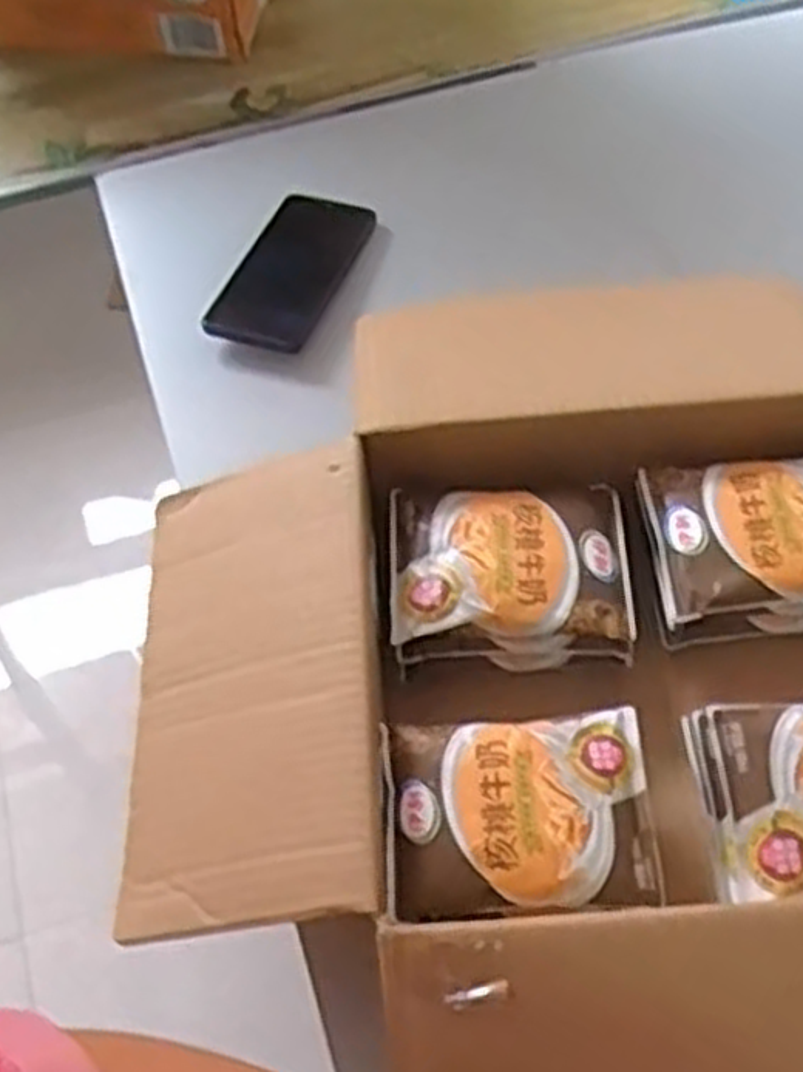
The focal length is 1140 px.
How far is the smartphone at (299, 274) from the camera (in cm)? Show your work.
Edges: (336, 201), (245, 345)
Real size parallel to the image plane ≈ 12.9 cm
Size in pixels = √((336 − 245)² + (345 − 201)²) = 170 px
Distance = focal length × real size ÷ size in pixels = 1140 × 12.9 ÷ 170 = 86.5 cm
